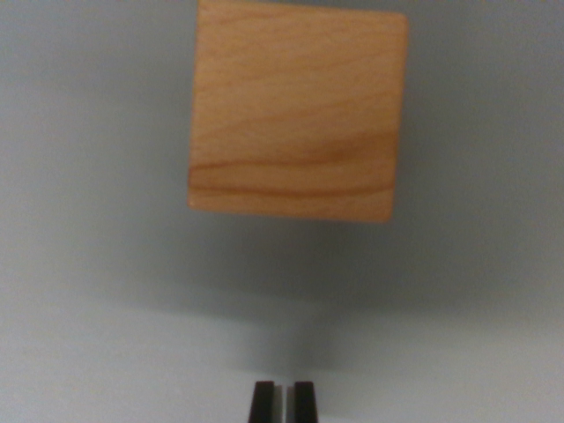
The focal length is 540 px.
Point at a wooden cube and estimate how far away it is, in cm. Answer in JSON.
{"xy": [298, 84], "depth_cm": 11.3}
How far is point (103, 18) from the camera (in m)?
0.151
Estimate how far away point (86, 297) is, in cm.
15.7
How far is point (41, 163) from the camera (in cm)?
15.4
